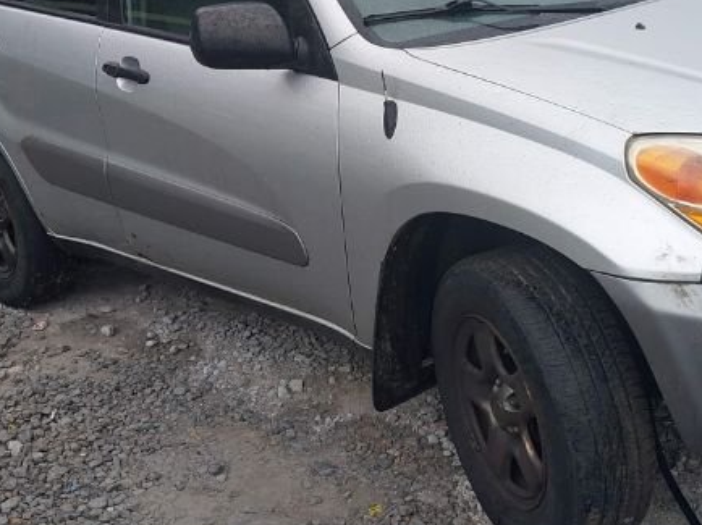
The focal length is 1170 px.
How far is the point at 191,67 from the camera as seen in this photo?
369cm

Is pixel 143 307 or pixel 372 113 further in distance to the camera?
pixel 143 307

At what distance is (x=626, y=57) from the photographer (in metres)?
2.94

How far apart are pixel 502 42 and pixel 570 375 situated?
37.9 inches

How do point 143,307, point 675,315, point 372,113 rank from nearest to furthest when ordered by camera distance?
point 675,315 → point 372,113 → point 143,307

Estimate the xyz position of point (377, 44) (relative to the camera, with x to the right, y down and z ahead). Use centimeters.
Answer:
(7, -59, 315)

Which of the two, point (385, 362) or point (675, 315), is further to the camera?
point (385, 362)

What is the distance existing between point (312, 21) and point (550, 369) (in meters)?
1.24

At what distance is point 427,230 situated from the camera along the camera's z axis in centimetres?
312

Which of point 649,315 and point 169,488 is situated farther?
point 169,488

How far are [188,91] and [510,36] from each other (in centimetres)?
109

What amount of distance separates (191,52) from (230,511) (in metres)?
1.36

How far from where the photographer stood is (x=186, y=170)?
12.4 feet

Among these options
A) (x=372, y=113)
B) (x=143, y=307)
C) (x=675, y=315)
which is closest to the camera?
(x=675, y=315)

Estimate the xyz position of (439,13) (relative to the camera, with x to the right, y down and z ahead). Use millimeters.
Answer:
(252, -714, 3307)

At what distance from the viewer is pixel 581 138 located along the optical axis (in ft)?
8.69

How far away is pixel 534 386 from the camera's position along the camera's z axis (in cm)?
275

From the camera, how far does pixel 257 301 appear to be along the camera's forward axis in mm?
3827

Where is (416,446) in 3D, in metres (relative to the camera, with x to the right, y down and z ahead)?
(0.21, 0.58, 3.69)

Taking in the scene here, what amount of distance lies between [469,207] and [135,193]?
160cm

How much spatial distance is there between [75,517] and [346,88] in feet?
4.96

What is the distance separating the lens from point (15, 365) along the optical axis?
4637 millimetres

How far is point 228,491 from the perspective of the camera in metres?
3.60
